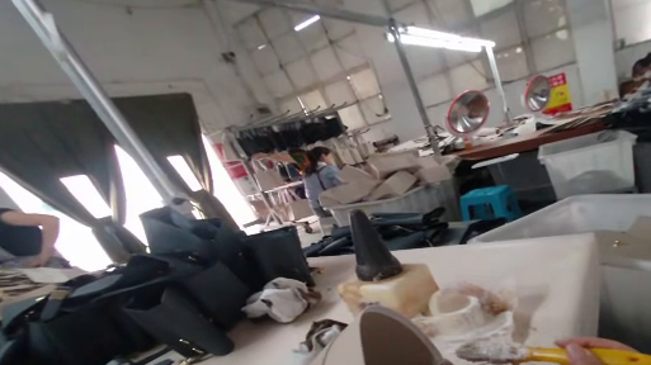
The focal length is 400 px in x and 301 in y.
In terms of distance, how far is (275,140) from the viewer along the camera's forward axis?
754.5 cm

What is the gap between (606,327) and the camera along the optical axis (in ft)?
2.616

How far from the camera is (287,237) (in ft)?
3.125

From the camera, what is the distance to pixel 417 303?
526 millimetres

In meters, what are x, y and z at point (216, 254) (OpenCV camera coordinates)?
(-0.223, 0.198, 0.845)

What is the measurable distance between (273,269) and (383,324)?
545 mm

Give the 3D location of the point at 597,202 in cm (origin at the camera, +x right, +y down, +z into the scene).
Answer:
(87.1, 7.7, 121.8)

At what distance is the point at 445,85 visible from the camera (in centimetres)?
845.6

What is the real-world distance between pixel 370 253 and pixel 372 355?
0.703 feet

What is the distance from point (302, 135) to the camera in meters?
8.186

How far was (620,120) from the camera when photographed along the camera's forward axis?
2.826m

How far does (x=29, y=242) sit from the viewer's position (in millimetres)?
2443

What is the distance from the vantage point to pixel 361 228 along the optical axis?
562 millimetres

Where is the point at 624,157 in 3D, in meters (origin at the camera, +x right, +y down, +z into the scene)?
(1.769, -0.207, 2.319)
